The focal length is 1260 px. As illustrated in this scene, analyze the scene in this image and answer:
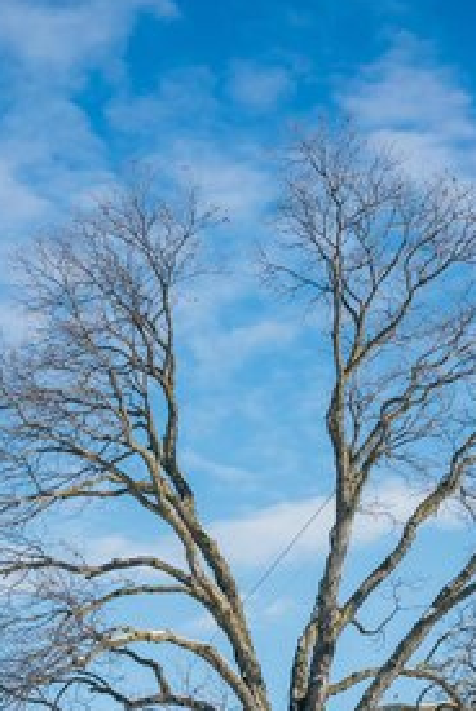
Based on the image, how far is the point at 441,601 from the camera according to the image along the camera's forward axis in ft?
46.7

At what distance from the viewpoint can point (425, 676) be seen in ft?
44.4

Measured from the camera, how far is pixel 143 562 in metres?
14.6

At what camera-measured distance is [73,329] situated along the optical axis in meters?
14.7

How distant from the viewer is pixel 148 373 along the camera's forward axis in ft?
51.3

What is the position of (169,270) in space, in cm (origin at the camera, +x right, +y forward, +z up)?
(-82, 1571, 100)

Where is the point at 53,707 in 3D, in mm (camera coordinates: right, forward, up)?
(-1957, 13020, -3695)

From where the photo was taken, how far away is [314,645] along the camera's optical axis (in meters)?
14.8

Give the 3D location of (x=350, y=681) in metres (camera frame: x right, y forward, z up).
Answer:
(1.32, 14.50, -3.85)

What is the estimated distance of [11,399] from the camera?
14.1 meters

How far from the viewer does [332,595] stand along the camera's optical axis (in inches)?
589

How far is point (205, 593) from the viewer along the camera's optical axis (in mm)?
14836
